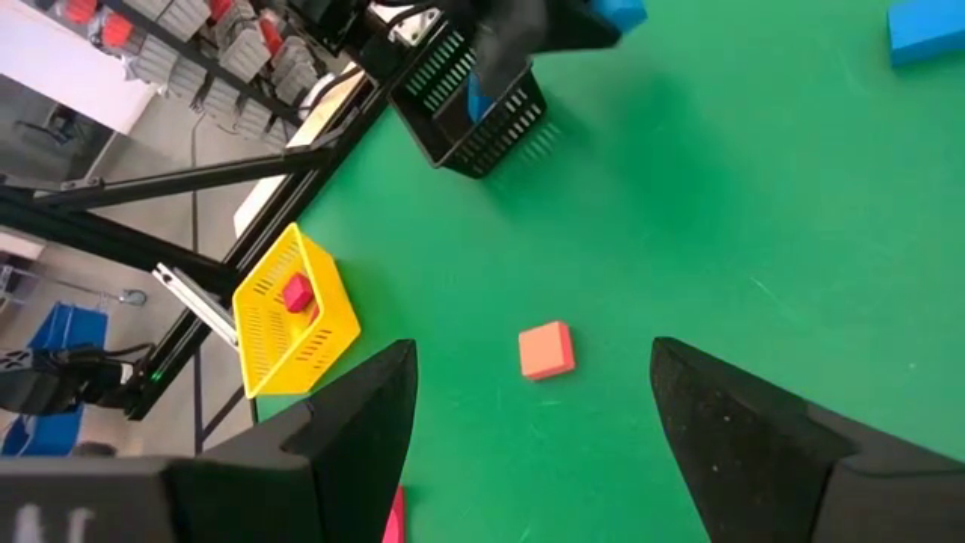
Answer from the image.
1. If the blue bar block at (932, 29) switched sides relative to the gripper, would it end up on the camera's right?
No.
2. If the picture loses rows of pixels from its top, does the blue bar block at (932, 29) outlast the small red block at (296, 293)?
No.
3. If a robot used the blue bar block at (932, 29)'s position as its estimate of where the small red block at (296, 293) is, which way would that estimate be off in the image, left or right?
Right.
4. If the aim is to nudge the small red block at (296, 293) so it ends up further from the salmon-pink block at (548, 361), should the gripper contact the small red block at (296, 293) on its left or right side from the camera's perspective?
Right.
